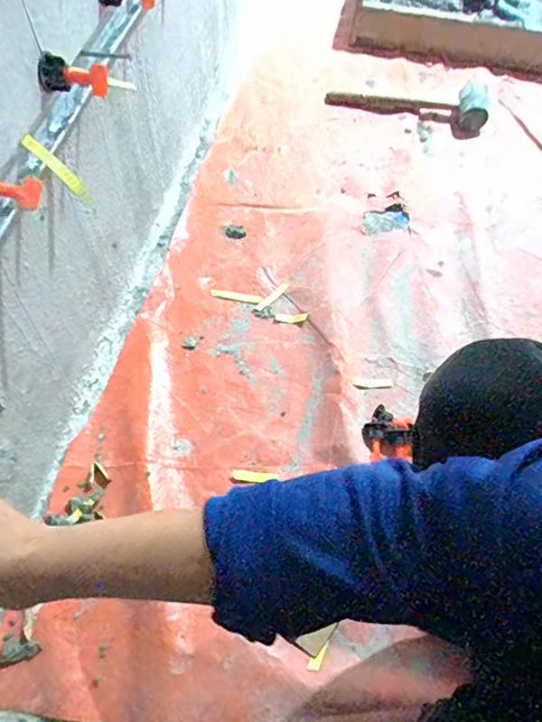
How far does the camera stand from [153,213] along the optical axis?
2.885ft

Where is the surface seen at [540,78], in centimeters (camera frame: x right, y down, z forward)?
(64.3, -67.3, 120.2)

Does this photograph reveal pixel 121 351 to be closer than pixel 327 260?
Yes

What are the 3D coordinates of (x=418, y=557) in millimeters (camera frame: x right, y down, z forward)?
(94, 125, 321)

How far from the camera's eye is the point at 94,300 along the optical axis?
27.95 inches

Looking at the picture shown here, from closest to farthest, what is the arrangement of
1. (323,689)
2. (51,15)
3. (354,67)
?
(51,15), (323,689), (354,67)

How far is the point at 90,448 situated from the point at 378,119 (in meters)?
0.89

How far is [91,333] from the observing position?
2.365 feet

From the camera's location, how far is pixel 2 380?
0.52 metres

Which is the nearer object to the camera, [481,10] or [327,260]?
[327,260]

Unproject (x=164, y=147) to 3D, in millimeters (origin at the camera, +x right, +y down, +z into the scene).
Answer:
(-181, -365, 862)

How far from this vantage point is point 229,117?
1074 millimetres

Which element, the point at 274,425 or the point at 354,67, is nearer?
the point at 274,425

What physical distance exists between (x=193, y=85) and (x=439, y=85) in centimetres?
58.4

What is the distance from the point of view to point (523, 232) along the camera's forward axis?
945 millimetres

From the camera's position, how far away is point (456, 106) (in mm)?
1089

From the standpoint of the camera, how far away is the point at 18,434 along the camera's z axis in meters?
0.57

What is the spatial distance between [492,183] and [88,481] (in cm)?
93.4

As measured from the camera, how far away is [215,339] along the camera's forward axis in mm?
797

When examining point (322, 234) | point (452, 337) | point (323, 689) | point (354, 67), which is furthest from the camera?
point (354, 67)

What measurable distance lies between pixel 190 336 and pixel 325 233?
1.024ft

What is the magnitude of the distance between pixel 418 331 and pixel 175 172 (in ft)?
1.73

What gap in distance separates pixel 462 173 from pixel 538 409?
840 millimetres
